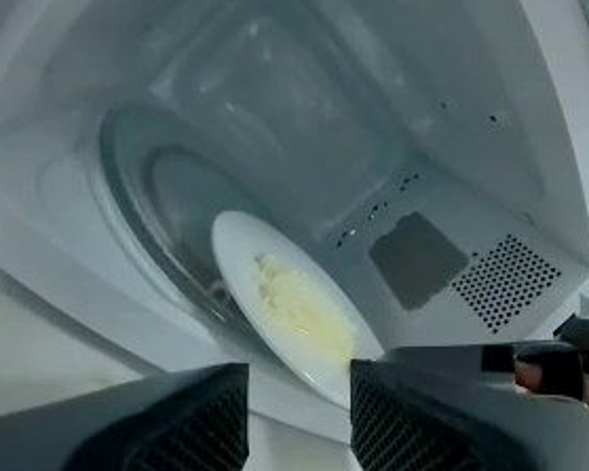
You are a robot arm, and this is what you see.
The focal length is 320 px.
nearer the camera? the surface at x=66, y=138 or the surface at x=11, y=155 the surface at x=11, y=155
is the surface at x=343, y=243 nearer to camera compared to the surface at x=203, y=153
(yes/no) no
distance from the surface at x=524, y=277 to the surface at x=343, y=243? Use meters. ~0.207 m
